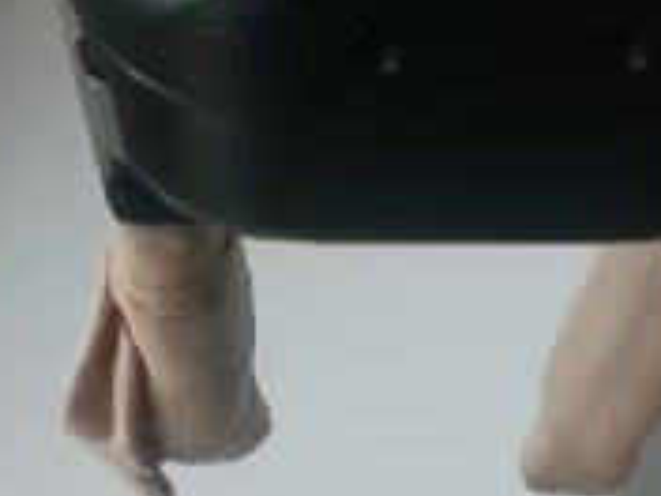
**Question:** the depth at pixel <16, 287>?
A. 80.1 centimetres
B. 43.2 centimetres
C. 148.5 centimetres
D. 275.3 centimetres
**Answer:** C.

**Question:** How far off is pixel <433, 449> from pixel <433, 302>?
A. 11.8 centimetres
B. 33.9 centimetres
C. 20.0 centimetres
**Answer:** C.

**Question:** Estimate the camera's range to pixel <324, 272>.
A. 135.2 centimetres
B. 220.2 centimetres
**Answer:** A.

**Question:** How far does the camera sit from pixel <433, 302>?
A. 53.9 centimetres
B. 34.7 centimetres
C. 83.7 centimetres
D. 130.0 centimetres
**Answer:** D.

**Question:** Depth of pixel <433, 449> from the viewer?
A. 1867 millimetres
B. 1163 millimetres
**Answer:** B.

